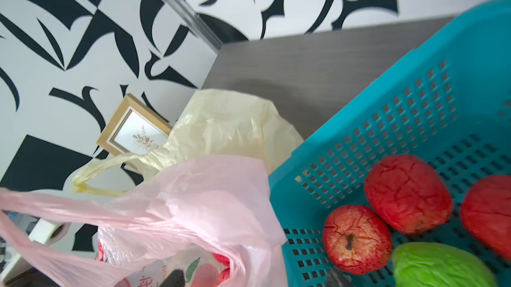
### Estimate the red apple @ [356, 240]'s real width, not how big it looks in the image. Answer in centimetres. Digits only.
6.2

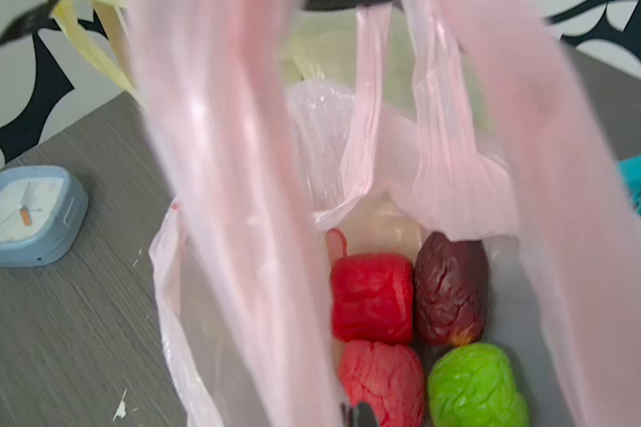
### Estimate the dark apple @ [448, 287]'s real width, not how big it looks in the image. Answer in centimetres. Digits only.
4.8

